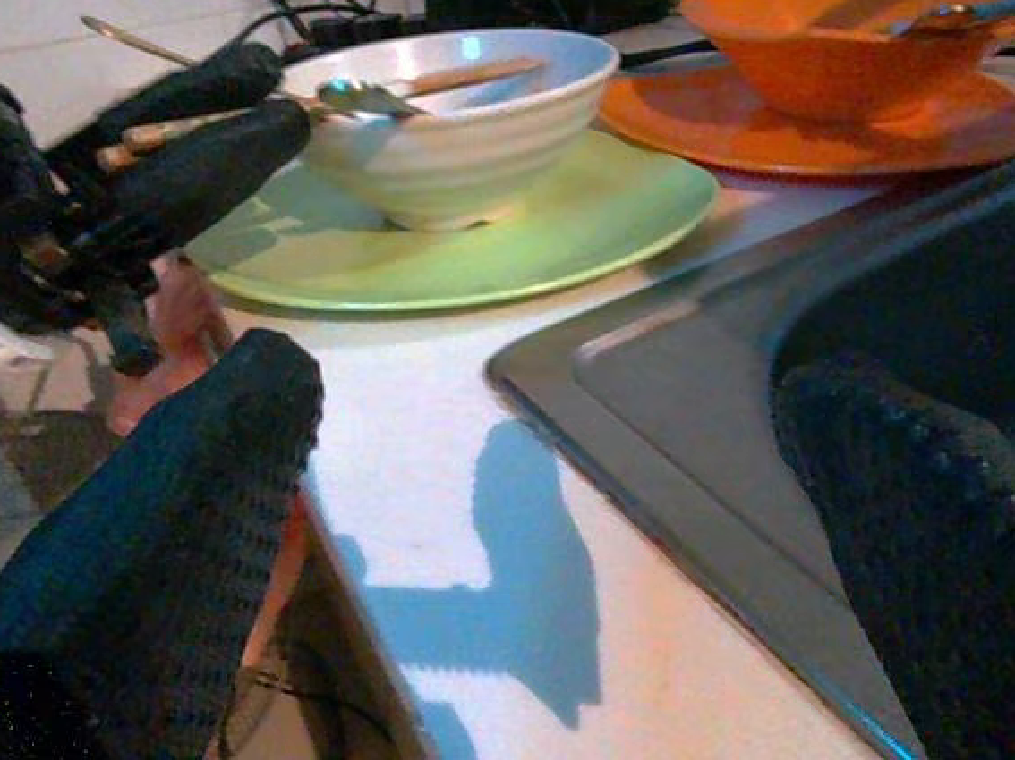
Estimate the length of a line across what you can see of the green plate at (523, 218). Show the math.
Actual size ≈ 22.1 cm
Edge pixels: (196, 259), (715, 195)
Size in pixels = √((715 − 196)² + (259 − 195)²) = 523 px
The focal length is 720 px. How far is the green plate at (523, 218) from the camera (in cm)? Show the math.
Depth = focal length × actual size / size in pixels = 720 × 22.1 / 523 = 30.4 cm
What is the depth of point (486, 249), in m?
0.30
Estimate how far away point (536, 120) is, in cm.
27.1
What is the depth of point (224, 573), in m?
0.07
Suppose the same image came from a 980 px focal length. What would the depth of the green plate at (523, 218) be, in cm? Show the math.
Depth = focal length × actual size / size in pixels = 980 × 22.1 / 523 = 41.4 cm
